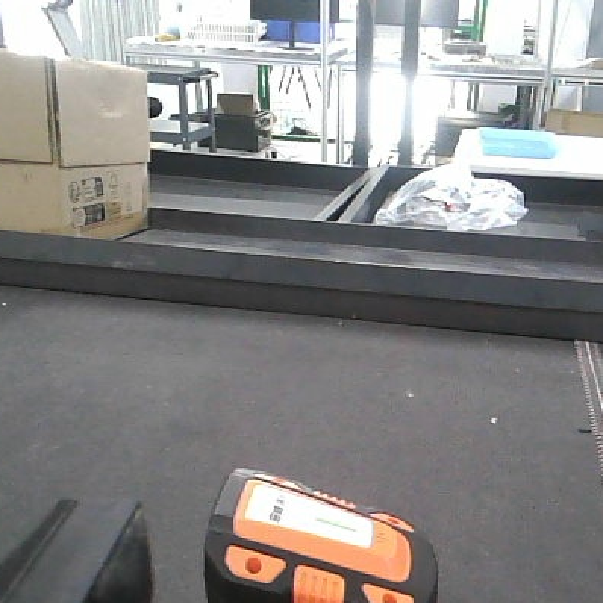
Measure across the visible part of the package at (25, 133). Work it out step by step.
Actual size: about 22.2 cm
Endpoints: (19, 231), (30, 57)
Size in the image = sqrt((30 - 19)^2 + (231 - 57)^2) = 174 px
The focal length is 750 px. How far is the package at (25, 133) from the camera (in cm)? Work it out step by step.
Depth = focal length * actual size / size in the image = 750 * 22.2 / 174 = 95.7 cm
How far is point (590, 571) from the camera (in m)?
0.559
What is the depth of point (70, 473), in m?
0.644
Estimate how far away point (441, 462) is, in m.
0.677
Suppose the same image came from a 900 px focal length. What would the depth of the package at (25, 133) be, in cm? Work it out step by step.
Depth = focal length * actual size / size in the image = 900 * 22.2 / 174 = 114.8 cm
